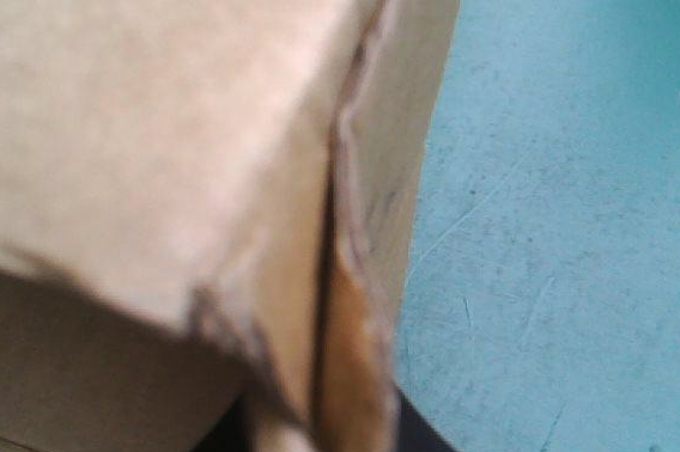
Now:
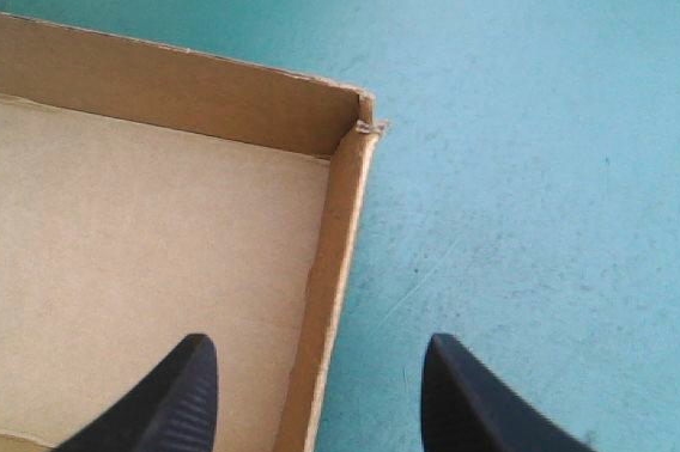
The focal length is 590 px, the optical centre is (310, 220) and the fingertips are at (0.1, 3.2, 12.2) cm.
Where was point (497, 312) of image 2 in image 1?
[579, 237]
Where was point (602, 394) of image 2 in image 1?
out of view
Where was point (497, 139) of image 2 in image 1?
[555, 68]
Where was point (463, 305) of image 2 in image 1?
[536, 229]
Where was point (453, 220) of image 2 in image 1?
[512, 143]
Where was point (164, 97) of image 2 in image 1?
out of view
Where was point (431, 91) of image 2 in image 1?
[475, 29]
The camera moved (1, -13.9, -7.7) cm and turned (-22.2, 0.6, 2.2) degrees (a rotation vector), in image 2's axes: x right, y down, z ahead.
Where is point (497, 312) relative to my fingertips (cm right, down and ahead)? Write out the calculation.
Same point in image 1: (579, 237)
Lens distortion: small
Without the rotation = (579, 237) rotated by (22.2, -0.6, -2.2) degrees = (586, -12)
Parallax in y = -12 − 312 = -324 px
Pixels from centre = -12 − 220 = -232 px
Depth = (focal length × move down − pixels from centre × move ahead) / parallax = (590 × (-13.9) − (-232) × (-7.7)) / (-324) = (-8201 − 1786.4) / (-324) = -9987.4 / (-324) = 30.8 cm
Right of the camera = (x − centre x) × depth / focal length = (497 − 310) × 30.8 / 590 = 9.8 cm
Down from the camera = (y − centre y) × depth / focal length = (312 − 220) × 30.8 / 590 = 4.8 cm
Offset = (right, down, depth) − fingertips = (9.8, 4.8, 30.8) − (0.1, 3.2, 12.2) = (9.7, 1.6, 18.6) cm
Between the fingers? no
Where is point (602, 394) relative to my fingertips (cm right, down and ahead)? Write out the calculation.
Same point in image 1: out of view, so can't triangulate
Estimated depth ≈ 30.2 cm
Right of the camera ≈ 14.8 cm
Down from the camera ≈ 8.8 cm
Offset = (right, down, depth) − fingertips = (14.8, 8.8, 30.2) − (0.1, 3.2, 12.2) = (14.7, 5.6, 18.0) cm
Between the fingers? no
